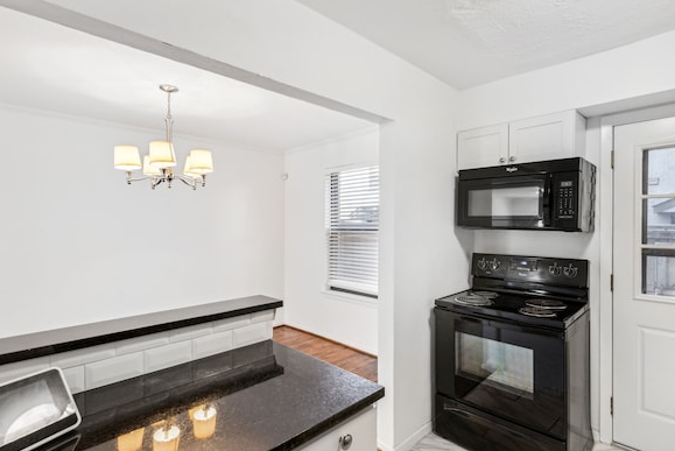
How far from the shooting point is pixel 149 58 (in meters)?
2.31

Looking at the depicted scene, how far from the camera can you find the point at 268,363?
138 cm

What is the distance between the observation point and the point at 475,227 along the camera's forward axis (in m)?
2.48

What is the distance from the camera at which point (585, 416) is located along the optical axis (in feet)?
7.19

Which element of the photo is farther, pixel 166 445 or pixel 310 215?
pixel 310 215

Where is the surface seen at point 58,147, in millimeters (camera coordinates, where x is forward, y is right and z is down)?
(3497, -2651, -744)

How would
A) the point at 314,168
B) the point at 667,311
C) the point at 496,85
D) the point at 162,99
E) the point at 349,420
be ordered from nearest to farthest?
1. the point at 349,420
2. the point at 667,311
3. the point at 496,85
4. the point at 162,99
5. the point at 314,168

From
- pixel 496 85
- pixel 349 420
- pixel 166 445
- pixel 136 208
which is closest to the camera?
pixel 166 445

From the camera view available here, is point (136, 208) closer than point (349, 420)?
No

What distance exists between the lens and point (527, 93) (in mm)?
2336

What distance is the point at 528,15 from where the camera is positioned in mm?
1722

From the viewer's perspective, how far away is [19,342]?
1165 millimetres

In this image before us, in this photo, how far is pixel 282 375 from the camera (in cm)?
126

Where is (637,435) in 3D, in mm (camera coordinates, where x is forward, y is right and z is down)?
(2165, 1852, 1297)

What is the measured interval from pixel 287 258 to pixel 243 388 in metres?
4.06

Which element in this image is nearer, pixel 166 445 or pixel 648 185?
pixel 166 445

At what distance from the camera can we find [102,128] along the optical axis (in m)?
3.72

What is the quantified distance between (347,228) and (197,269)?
74.2 inches

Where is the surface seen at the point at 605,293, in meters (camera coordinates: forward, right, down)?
(2.28, 1.74, 0.44)

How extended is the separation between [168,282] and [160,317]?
3000 mm

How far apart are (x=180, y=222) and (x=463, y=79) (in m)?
3.41

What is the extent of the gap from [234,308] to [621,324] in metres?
2.35

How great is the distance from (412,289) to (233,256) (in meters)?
3.02
